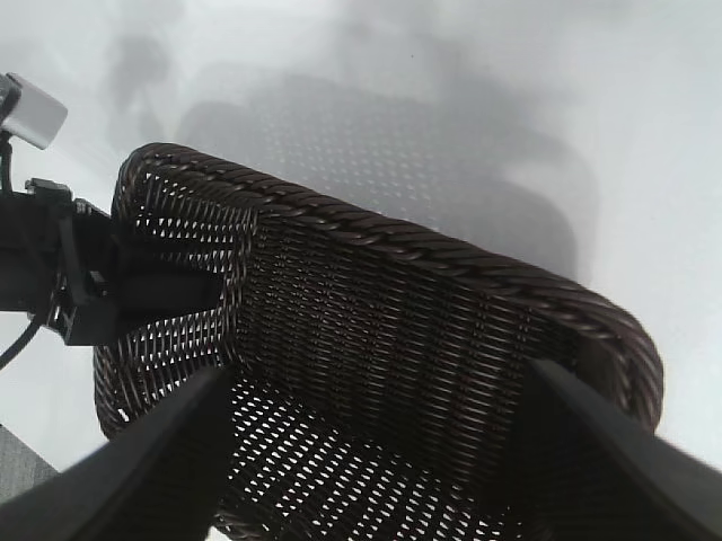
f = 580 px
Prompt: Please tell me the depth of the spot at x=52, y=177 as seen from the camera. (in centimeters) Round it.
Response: 48cm.

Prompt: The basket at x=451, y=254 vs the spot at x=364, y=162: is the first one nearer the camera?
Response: Yep.

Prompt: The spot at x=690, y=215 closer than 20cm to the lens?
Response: Nope.

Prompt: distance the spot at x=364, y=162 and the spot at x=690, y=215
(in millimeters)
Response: 178mm.

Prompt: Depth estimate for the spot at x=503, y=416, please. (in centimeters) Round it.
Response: 32cm.

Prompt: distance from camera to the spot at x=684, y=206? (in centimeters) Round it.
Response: 28cm.

